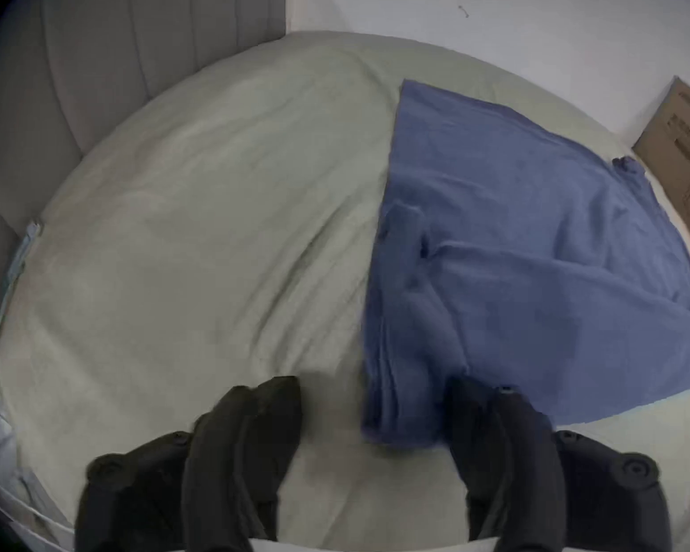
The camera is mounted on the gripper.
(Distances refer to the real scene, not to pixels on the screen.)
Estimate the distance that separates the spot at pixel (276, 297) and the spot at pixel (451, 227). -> 0.134 m
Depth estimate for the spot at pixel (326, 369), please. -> 0.106 m
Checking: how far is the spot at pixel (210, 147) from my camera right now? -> 0.179 m
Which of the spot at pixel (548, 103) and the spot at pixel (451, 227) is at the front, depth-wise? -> The spot at pixel (451, 227)
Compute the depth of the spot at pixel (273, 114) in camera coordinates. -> 0.204 m
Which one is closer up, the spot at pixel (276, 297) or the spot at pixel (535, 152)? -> The spot at pixel (276, 297)
